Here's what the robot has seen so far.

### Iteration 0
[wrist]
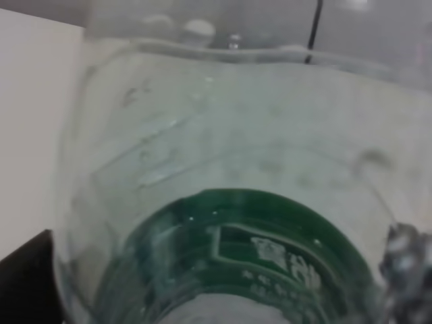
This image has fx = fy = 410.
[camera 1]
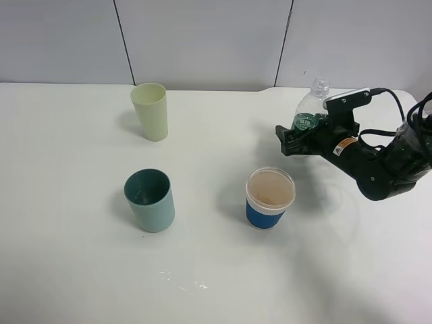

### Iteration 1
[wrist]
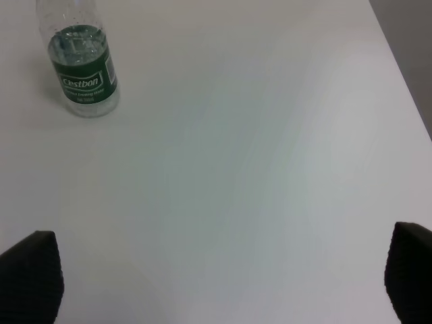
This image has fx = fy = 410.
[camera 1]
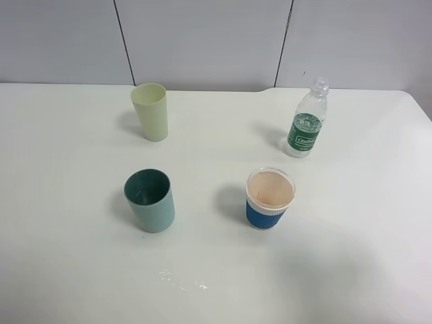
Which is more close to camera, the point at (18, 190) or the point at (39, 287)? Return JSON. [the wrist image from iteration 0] {"result": "point at (39, 287)"}
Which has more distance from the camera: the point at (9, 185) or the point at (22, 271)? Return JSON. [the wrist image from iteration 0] {"result": "point at (9, 185)"}
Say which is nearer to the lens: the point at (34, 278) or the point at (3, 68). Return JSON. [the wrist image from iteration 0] {"result": "point at (34, 278)"}
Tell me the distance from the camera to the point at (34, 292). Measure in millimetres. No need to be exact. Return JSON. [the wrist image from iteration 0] {"result_mm": 99}
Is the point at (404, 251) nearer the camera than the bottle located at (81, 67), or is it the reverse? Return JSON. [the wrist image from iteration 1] {"result": "point at (404, 251)"}
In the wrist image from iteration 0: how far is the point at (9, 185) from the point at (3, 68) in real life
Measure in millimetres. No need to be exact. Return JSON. {"result_mm": 100}
